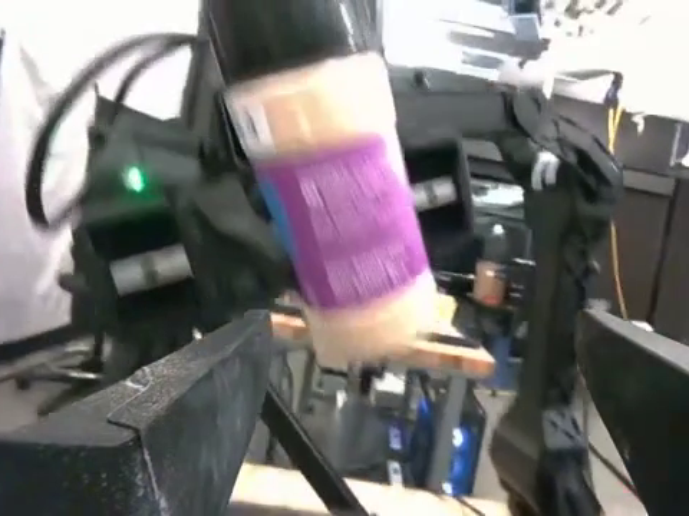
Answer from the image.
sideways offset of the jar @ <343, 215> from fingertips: Left by 0.026 metres.
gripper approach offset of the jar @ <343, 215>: 0.047 metres.
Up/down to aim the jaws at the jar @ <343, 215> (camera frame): Up.
